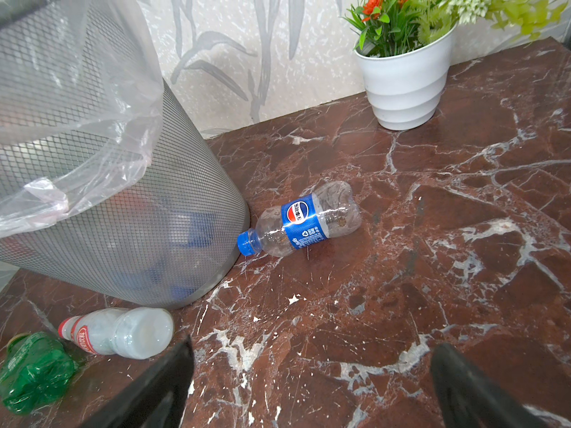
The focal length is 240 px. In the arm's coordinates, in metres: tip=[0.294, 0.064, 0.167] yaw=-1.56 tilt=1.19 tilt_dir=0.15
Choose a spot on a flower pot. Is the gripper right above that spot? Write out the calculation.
Flower pot: at (404, 79)
Going straight down, the gripper lands at: (367, 396)
Offset right in the picture ≈ 0.111 m
Offset up in the picture ≈ 0.298 m
Picture right, in the arm's axes = (cos(yaw), sin(yaw)) = (cos(-1.56), sin(-1.56)) = (0.011, -1.000)
Picture up, in the arm's axes = (-sin(yaw), cos(yaw)) = (1.000, 0.011)
Move = offset right * picture right + offset up * picture up = 0.111 * (0.011, -1.000) + 0.298 * (1.000, 0.011) = (0.299, -0.108) m
Target = tip + move = (0.294, 0.064) + (0.299, -0.108) = (0.593, -0.044) m
Length of the move = sqrt(0.299^2 + (-0.108)^2) = 0.318 m
Lined up (within 0.02 m)? 0.318 >= 0.02, so no
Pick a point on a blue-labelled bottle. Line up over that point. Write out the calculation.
Blue-labelled bottle: at (323, 216)
Going straight down, the gripper lands at: (367, 396)
Offset right in the picture ≈ -0.016 m
Offset up in the picture ≈ 0.154 m
Picture right, in the arm's axes = (cos(yaw), sin(yaw)) = (cos(-1.56), sin(-1.56)) = (0.011, -1.000)
Picture up, in the arm's axes = (-sin(yaw), cos(yaw)) = (1.000, 0.011)
Move = offset right * picture right + offset up * picture up = -0.016 * (0.011, -1.000) + 0.154 * (1.000, 0.011) = (0.154, 0.018) m
Target = tip + move = (0.294, 0.064) + (0.154, 0.018) = (0.448, 0.082) m
Length of the move = sqrt(0.154^2 + 0.018^2) = 0.155 m
Lined up before moving (within 0.02 m)? 0.155 >= 0.02, so no
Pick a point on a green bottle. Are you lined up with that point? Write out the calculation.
Green bottle: at (38, 370)
Going straight down, the gripper lands at: (367, 396)
Offset right in the picture ≈ -0.395 m
Offset up in the picture ≈ 0.036 m
Picture right, in the arm's axes = (cos(yaw), sin(yaw)) = (cos(-1.56), sin(-1.56)) = (0.011, -1.000)
Picture up, in the arm's axes = (-sin(yaw), cos(yaw)) = (1.000, 0.011)
Move = offset right * picture right + offset up * picture up = -0.395 * (0.011, -1.000) + 0.036 * (1.000, 0.011) = (0.032, 0.395) m
Target = tip + move = (0.294, 0.064) + (0.032, 0.395) = (0.326, 0.459) m
Length of the move = sqrt(0.032^2 + 0.395^2) = 0.396 m
Lined up (within 0.02 m)? 0.396 >= 0.02, so no
